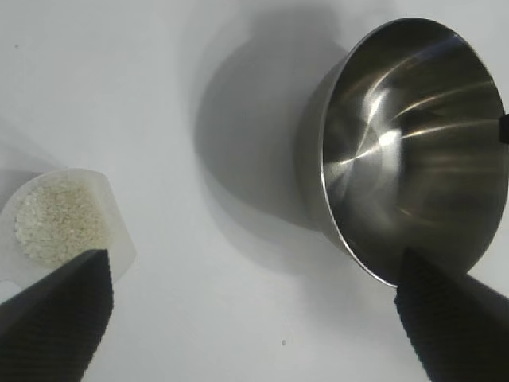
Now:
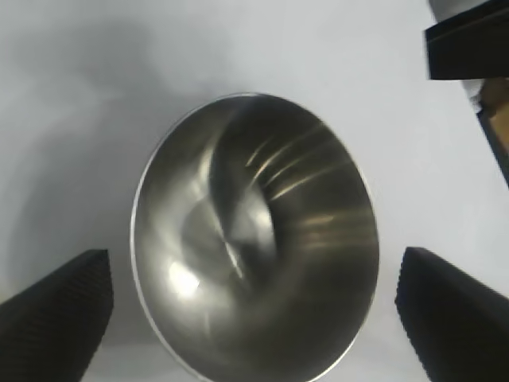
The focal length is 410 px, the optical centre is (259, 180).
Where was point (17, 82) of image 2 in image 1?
out of view
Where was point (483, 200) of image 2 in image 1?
out of view
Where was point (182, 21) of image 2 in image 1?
out of view
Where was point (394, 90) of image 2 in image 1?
out of view
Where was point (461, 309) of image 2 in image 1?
on the gripper
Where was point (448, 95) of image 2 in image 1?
out of view
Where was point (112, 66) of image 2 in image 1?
out of view
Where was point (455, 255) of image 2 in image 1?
out of view
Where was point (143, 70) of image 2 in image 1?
out of view
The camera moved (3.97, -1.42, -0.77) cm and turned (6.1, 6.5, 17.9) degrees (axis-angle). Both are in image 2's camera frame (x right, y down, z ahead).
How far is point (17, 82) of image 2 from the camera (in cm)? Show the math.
Match in image 1: out of view, so can't triangulate
Depth ≈ 32.4 cm
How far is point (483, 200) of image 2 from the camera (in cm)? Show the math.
Match in image 1: out of view, so can't triangulate
Depth ≈ 55.5 cm
